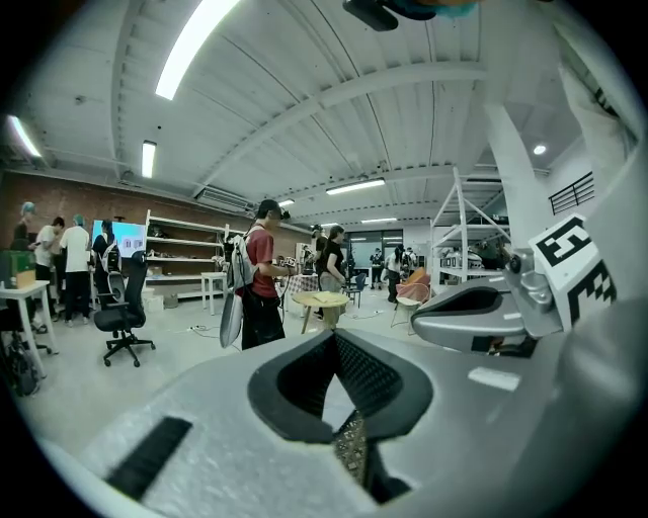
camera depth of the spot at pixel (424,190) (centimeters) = 307.1
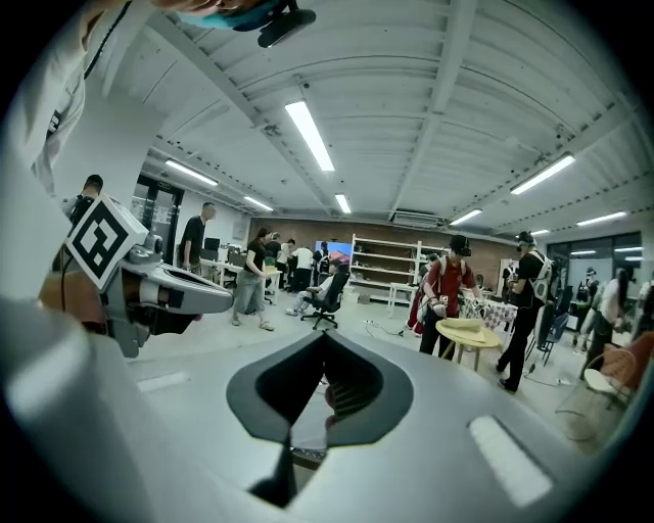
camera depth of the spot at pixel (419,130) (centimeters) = 149.1
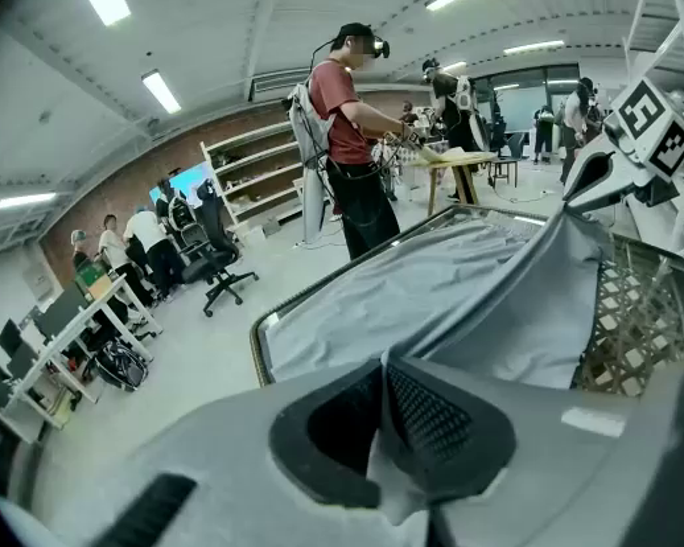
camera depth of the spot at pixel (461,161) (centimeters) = 86.4
